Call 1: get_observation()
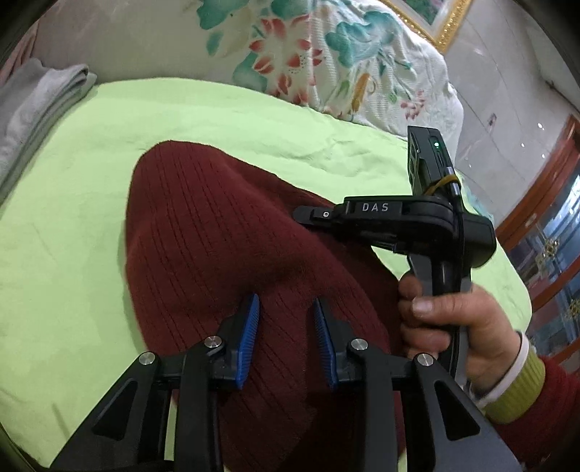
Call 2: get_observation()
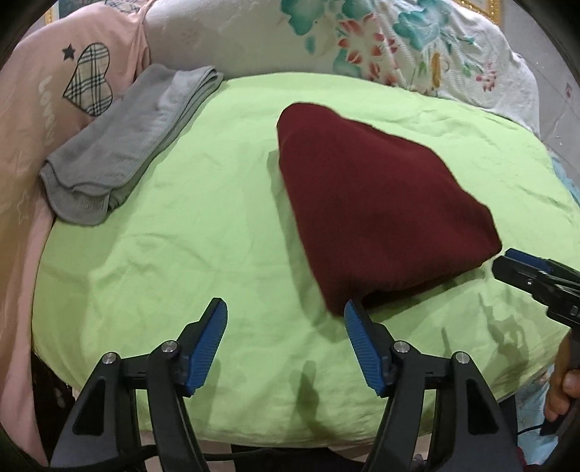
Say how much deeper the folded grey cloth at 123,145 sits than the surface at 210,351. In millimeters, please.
About 197 millimeters further away.
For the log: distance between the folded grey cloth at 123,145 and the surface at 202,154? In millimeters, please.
approx 158 millimeters
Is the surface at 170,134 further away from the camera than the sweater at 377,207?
yes
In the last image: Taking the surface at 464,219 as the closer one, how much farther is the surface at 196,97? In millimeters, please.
The surface at 196,97 is farther by 204 millimeters.
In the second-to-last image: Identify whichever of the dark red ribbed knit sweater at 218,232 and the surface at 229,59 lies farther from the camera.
The surface at 229,59 sits farther back.
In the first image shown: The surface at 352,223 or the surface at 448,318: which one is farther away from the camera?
The more distant is the surface at 352,223.
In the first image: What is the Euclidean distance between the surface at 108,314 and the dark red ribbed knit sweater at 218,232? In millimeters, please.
108 millimeters
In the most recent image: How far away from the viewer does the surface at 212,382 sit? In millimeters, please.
That's 150 millimeters.
